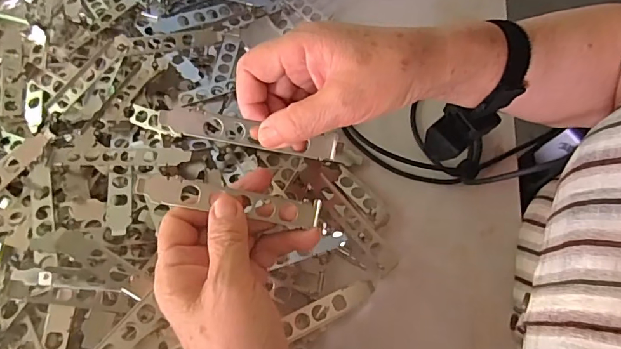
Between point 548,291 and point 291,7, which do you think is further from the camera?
point 291,7

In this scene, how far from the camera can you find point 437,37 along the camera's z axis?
0.291 metres

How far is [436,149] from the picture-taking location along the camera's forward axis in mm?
380

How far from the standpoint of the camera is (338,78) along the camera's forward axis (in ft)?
0.915

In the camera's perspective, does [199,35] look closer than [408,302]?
No

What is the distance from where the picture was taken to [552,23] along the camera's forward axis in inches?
13.35

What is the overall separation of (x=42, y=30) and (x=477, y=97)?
0.428 meters

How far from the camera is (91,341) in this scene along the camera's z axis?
312mm

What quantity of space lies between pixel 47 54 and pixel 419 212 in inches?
15.91

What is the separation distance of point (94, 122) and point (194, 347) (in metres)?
0.249

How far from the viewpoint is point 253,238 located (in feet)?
1.029

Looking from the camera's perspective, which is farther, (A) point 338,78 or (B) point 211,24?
(B) point 211,24

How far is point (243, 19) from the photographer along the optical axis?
506 mm

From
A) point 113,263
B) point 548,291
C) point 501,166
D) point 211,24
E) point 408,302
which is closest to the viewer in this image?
point 548,291

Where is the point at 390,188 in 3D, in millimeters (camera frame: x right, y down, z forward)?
(75, 13, 422)

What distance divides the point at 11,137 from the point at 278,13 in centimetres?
30.0

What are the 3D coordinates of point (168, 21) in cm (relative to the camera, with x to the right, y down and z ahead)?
(-15.3, -16.6, 48.3)

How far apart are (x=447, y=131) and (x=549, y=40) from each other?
3.85 inches

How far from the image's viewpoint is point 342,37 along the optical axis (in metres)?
0.276

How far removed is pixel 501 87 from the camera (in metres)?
0.330

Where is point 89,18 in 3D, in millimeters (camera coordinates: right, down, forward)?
(-249, -176, 503)

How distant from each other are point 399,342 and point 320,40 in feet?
0.808

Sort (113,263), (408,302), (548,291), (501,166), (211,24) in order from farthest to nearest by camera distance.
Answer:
1. (211,24)
2. (501,166)
3. (408,302)
4. (113,263)
5. (548,291)
